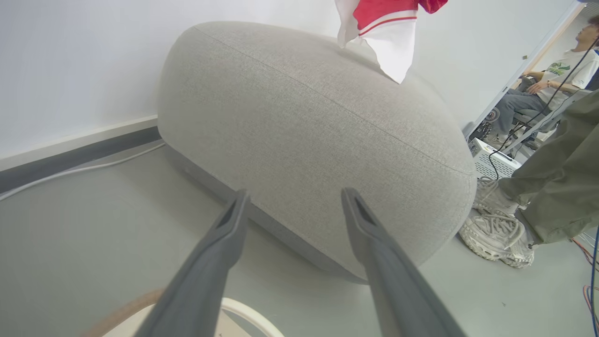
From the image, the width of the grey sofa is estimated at 14.5 inches.
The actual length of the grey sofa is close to 20.5 inches.
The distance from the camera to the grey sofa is 12.4 inches.
